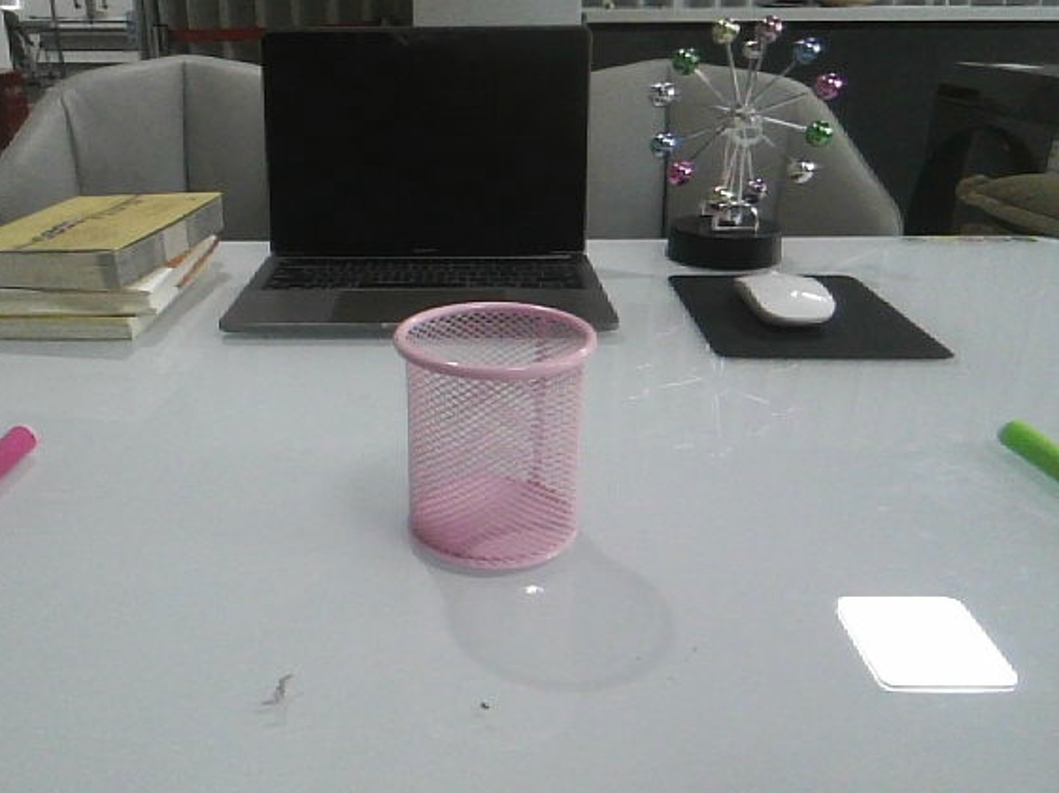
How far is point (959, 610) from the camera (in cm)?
38.7
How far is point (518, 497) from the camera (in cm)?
40.0
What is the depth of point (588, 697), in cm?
34.1
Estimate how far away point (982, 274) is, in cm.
82.9
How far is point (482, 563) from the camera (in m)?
0.411
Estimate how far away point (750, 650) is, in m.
0.364
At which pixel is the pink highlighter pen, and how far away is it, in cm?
(17, 444), 50.5 cm
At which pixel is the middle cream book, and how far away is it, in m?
(151, 291), 0.704 m
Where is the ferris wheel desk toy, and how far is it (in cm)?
(729, 233), 85.7 cm
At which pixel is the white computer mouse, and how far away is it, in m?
(788, 299), 0.694 m
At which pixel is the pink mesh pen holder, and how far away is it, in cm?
(495, 389), 38.0 cm
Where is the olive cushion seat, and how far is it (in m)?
(1037, 193), 1.550 m
